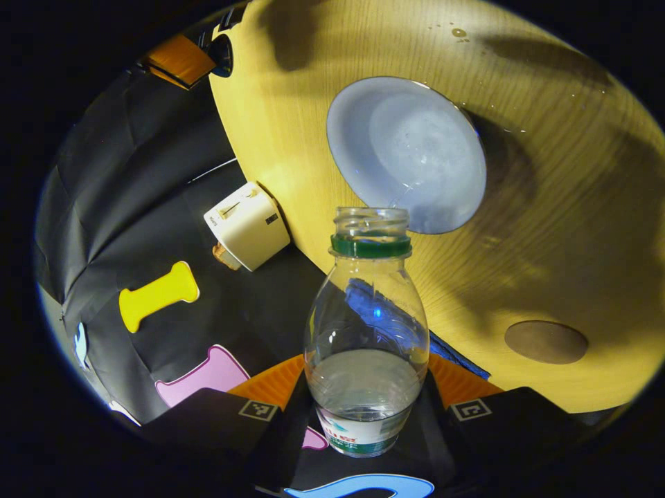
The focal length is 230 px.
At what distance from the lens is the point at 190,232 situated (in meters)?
0.62

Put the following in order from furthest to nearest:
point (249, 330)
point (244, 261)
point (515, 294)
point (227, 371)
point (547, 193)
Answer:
point (244, 261) → point (249, 330) → point (227, 371) → point (515, 294) → point (547, 193)

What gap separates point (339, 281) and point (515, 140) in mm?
108

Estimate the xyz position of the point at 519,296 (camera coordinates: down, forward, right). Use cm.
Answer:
(4.2, 12.4, 14.2)

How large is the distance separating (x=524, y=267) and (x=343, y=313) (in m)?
0.12

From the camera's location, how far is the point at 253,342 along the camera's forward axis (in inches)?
16.38

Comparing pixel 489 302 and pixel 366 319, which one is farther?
pixel 489 302

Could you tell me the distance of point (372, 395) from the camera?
0.07 meters

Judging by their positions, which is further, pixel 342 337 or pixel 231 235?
pixel 231 235

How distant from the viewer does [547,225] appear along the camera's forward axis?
2.98 inches

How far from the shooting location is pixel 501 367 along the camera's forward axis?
206 millimetres

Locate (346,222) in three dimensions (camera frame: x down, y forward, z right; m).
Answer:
(-0.012, 0.087, 0.005)

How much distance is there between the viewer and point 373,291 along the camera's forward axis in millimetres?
85

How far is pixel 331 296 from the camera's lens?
9.2cm

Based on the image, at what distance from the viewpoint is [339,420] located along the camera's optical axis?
0.07 meters

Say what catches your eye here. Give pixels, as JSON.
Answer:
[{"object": "water bottle", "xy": [366, 333]}]

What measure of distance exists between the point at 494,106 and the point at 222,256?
20.83 inches

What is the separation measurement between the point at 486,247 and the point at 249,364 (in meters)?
0.46
